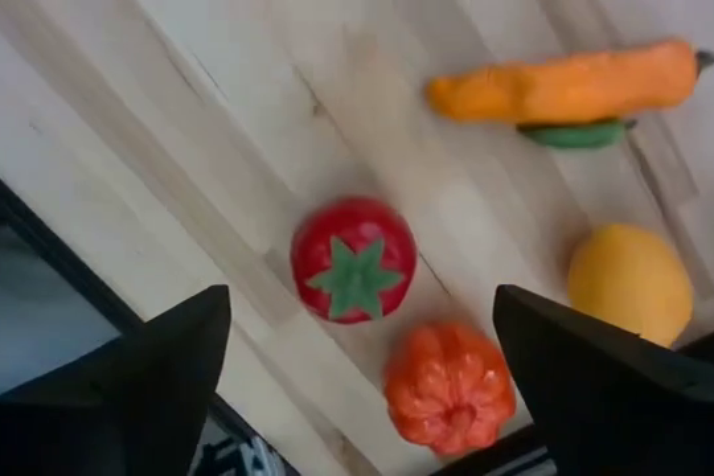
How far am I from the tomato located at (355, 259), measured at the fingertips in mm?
The distance separating the tomato located at (355, 259) from the fingertips is 97 mm.
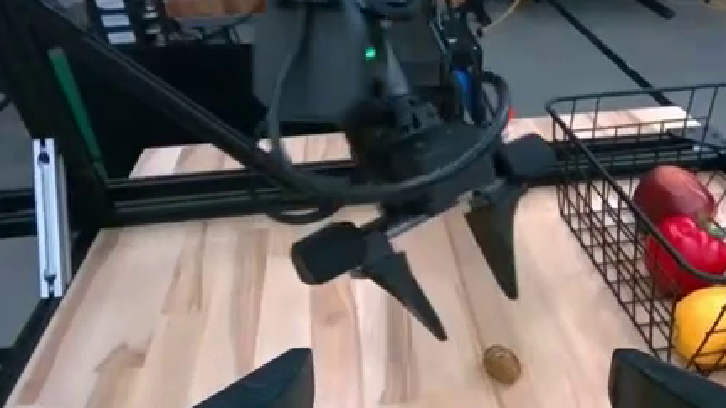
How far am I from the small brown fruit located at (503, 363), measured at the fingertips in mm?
The distance separating the small brown fruit located at (503, 363) from the fingertips is 315 mm.
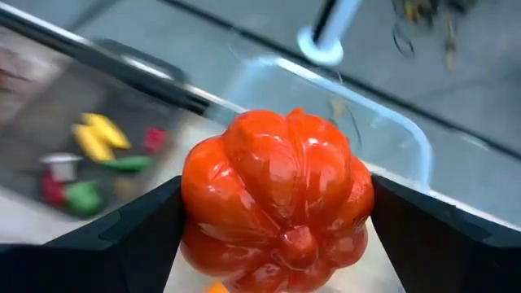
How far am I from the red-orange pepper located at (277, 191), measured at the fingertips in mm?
The distance separating the red-orange pepper located at (277, 191) from the fingertips is 31 mm.
